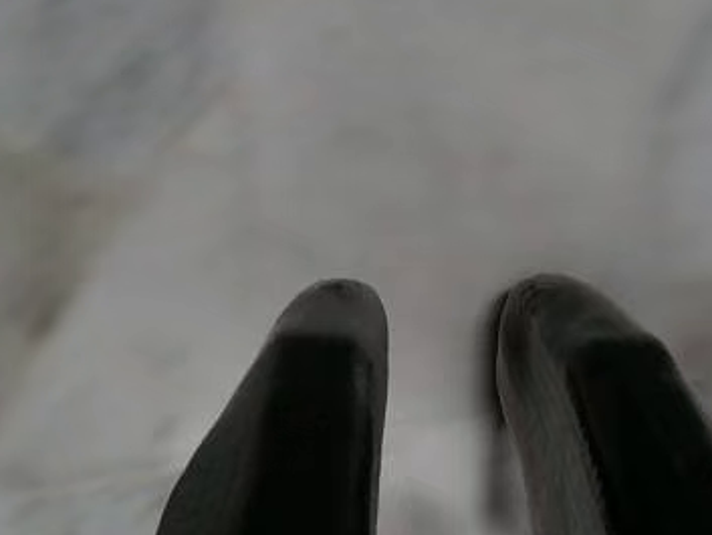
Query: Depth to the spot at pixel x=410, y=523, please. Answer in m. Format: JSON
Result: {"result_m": 0.644}
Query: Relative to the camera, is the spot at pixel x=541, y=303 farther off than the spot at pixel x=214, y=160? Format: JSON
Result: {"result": false}
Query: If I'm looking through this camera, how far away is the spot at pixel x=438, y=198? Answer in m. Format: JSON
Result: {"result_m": 0.634}
